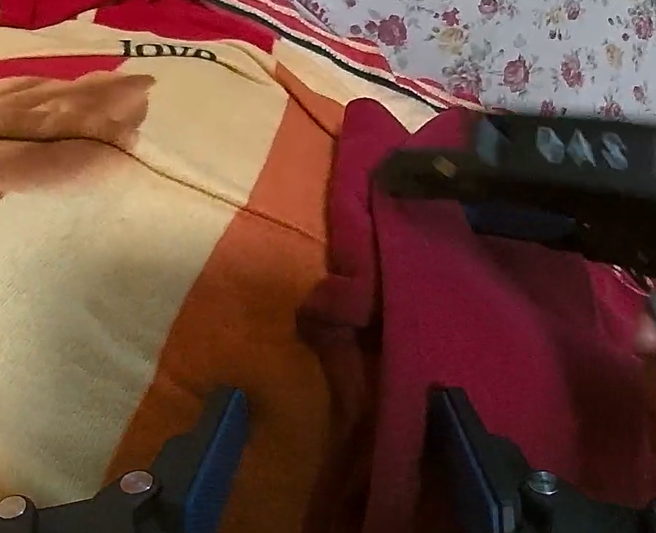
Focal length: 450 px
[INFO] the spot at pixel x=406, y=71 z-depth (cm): 32.6
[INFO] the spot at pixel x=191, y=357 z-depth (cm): 12.0
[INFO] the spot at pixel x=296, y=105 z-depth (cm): 24.9
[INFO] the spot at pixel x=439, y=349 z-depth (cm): 12.8
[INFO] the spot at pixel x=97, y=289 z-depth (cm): 11.6
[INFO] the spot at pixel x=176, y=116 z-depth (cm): 17.6
